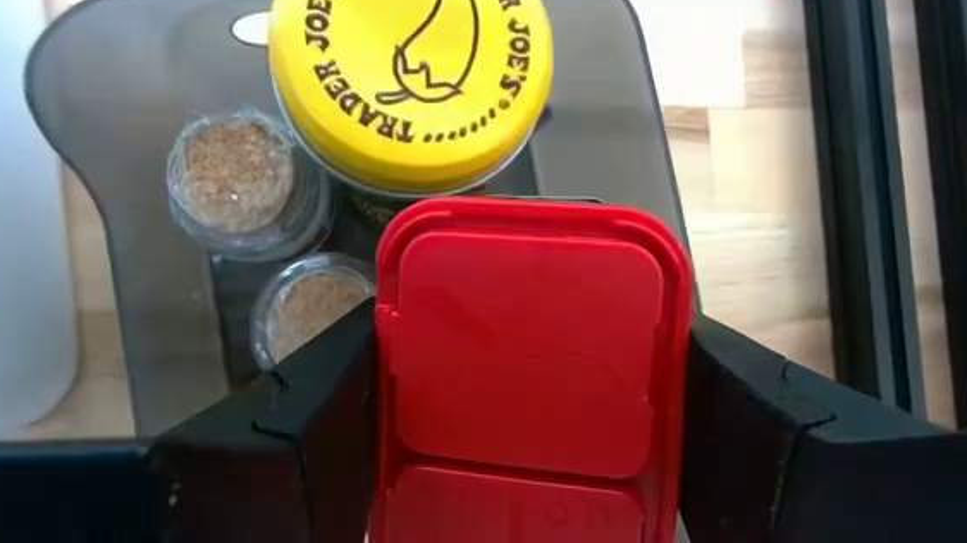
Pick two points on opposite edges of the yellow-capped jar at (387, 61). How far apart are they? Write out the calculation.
True size ~ 4.7 cm
Endpoints: (271, 61), (551, 61)
Size in pixels = 551 - 271 = 280 px
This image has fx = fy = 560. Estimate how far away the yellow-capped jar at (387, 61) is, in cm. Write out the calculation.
Depth = focal length * true size / size in pixels = 560 * 4.7 / 280 = 9.4 cm
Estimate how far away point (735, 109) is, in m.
0.23
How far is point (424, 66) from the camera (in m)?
0.09
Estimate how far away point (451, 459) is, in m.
0.08
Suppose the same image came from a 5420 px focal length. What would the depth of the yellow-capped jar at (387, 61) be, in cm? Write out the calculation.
Depth = focal length * true size / size in pixels = 5420 * 4.7 / 280 = 91.0 cm
